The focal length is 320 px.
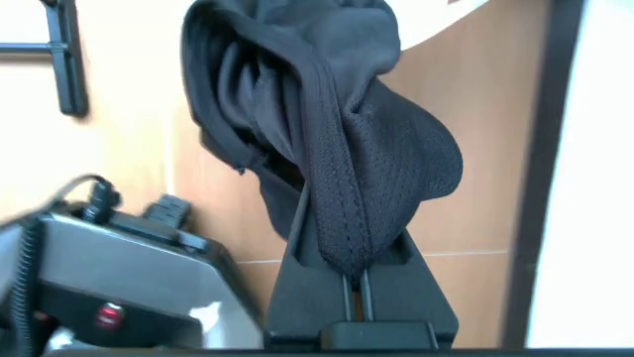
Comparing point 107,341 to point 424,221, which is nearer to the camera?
point 107,341

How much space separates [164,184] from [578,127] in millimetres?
1050

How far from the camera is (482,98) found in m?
0.795

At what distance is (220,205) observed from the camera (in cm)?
70.9

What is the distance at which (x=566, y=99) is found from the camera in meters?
0.841

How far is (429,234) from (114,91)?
31.17 inches

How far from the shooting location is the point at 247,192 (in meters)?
0.712

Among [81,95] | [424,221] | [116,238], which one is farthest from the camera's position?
[424,221]

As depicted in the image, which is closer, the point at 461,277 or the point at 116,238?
the point at 116,238

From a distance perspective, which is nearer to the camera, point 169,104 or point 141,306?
point 141,306

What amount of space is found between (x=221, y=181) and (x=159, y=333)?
0.322m

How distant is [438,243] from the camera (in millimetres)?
839

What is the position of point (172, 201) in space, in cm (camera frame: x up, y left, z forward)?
(-4.3, 26.5, 60.0)

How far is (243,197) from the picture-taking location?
2.337 ft

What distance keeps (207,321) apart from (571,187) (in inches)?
37.55

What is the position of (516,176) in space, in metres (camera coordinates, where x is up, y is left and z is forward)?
(0.007, -0.539, 0.849)

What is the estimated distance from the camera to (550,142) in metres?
0.855

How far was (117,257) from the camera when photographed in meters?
0.428

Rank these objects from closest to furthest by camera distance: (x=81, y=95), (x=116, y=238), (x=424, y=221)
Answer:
(x=116, y=238)
(x=81, y=95)
(x=424, y=221)

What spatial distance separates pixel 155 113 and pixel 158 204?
19.9cm

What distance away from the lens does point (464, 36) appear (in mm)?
759

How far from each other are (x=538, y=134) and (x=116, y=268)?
98.5cm

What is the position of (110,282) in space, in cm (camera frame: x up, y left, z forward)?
(-14.1, 27.7, 43.3)
